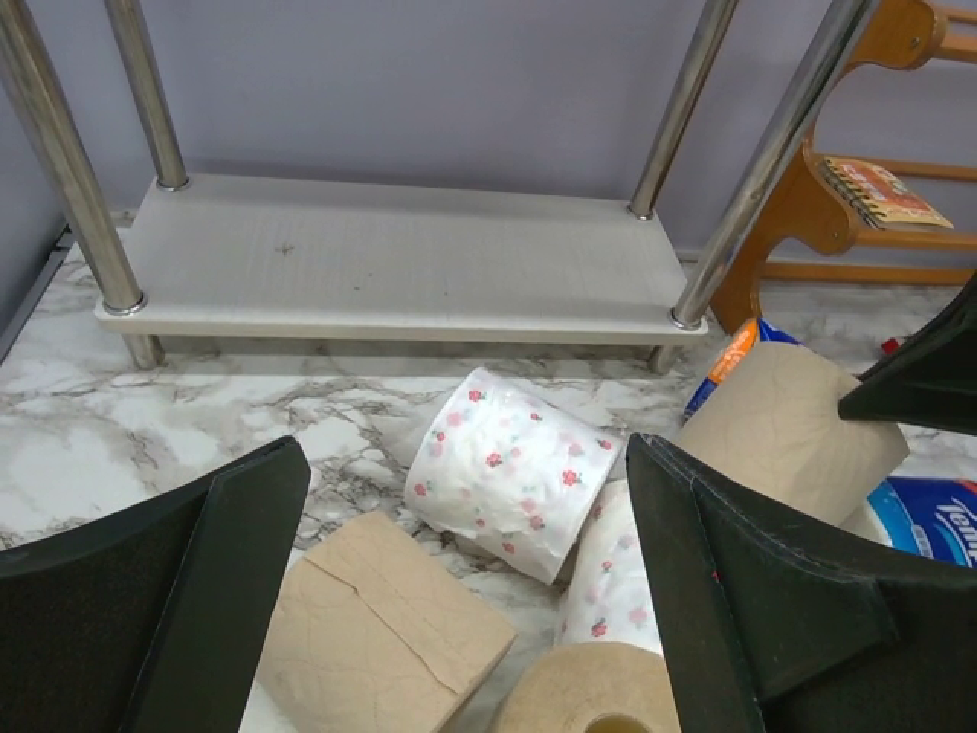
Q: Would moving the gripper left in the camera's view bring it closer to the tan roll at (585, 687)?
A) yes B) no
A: B)
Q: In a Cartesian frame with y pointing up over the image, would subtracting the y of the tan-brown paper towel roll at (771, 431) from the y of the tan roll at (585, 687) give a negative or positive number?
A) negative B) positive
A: A)
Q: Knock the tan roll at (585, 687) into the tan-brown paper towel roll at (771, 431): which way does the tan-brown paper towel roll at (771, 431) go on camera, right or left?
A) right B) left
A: A)
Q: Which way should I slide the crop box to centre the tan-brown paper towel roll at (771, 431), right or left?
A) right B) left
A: A)
